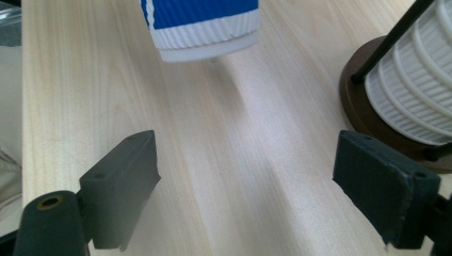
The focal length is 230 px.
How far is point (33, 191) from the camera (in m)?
0.149
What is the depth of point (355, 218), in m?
0.142
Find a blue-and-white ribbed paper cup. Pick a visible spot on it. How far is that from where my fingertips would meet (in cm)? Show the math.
Where the fingertips would meet: pixel (243, 141), depth: about 11.2 cm
Blue-and-white ribbed paper cup: pixel (199, 29), depth: about 9.6 cm
Forward = object depth - fingertip depth = 9.6 - 11.2 = -1.6 cm
Right of the fingertips: about -1.9 cm
Down from the fingertips: about -4.7 cm
Total distance = sqrt(forward^2 + right^2 + down^2) = sqrt((-1.6)^2 + (-1.9)^2 + (-4.7)^2) = 5.3 cm
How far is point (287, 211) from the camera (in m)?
0.144
